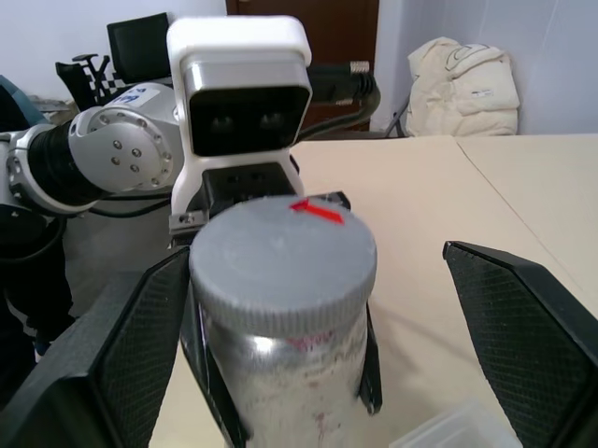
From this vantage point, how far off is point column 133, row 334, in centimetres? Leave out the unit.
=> 6.6
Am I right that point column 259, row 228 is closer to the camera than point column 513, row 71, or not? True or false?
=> True.
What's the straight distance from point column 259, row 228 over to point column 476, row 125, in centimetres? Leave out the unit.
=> 115.7
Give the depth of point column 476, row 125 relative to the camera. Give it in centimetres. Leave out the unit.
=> 108.1
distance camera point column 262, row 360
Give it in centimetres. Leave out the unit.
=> 8.2
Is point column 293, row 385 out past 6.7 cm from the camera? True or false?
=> True.
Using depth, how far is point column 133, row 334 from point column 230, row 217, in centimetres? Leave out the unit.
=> 4.6
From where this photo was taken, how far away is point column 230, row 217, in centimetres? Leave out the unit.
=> 10.5
